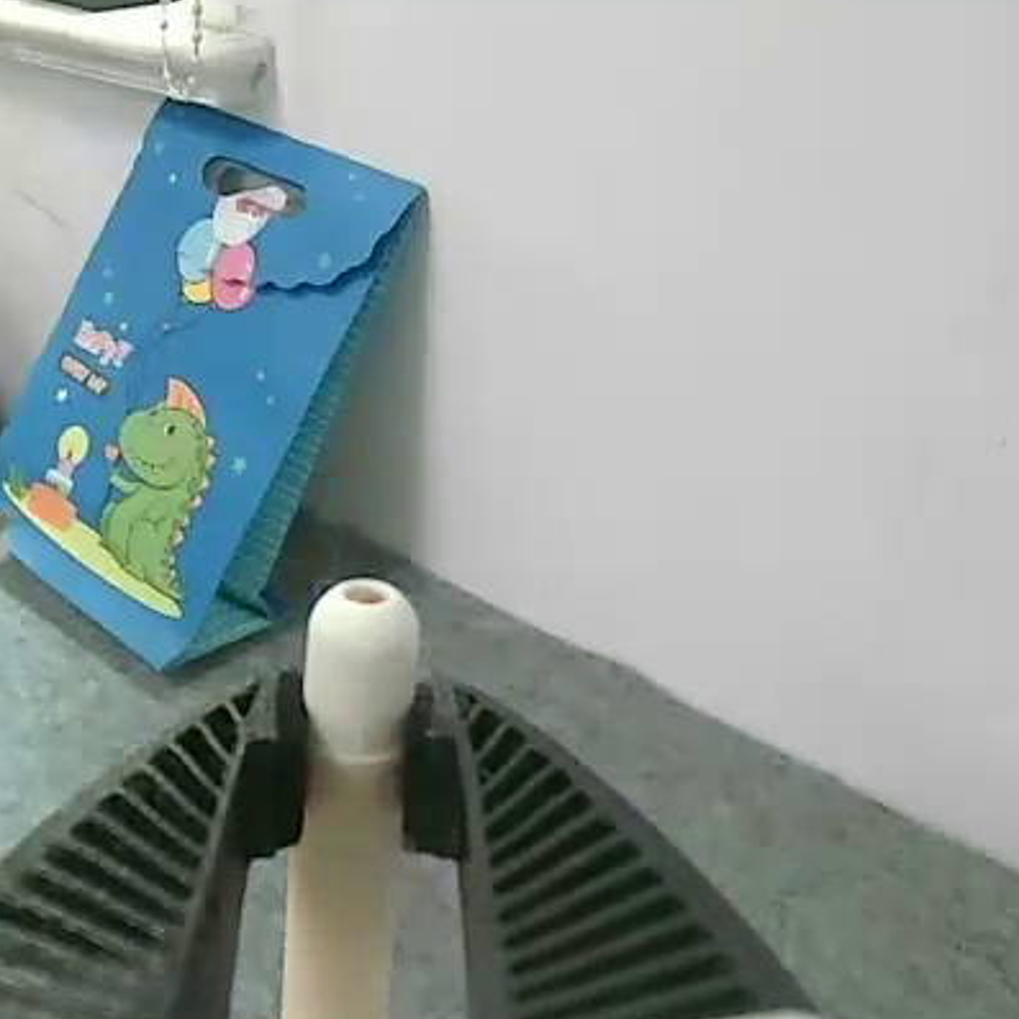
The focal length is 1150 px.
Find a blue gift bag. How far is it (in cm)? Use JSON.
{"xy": [193, 388], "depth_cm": 62.2}
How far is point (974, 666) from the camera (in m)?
0.46
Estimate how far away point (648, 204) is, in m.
0.50
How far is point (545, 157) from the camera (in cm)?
52.4
